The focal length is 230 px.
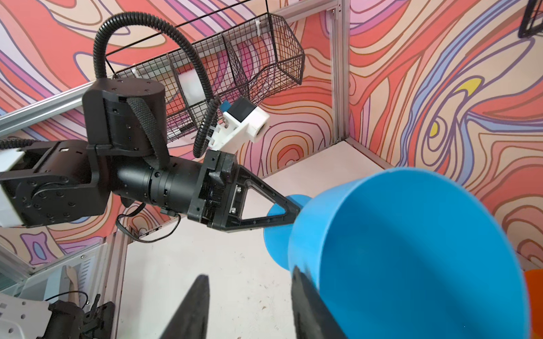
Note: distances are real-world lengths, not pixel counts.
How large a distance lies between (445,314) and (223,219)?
0.547 feet

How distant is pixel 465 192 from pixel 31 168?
1.021 ft

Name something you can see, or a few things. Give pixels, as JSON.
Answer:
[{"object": "blue wine glass", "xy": [411, 270]}]

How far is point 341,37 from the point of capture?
1.993 ft

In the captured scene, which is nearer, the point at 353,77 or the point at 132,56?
the point at 132,56

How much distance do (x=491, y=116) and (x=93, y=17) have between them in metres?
0.73

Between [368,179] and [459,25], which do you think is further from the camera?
[459,25]

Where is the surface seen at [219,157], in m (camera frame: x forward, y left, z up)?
(0.219, 0.052, 0.012)

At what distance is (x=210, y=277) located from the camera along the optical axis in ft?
1.65

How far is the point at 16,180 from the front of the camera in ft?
0.57

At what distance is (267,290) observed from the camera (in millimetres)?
465

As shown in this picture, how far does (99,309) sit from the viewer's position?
47.7cm

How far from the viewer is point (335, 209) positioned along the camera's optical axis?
0.09m

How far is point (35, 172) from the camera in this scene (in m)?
0.19

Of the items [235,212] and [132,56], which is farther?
[132,56]

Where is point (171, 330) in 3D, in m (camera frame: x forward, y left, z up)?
(0.065, 0.028, -0.043)

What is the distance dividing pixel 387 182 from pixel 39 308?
19.60 inches

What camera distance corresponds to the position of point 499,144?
424mm
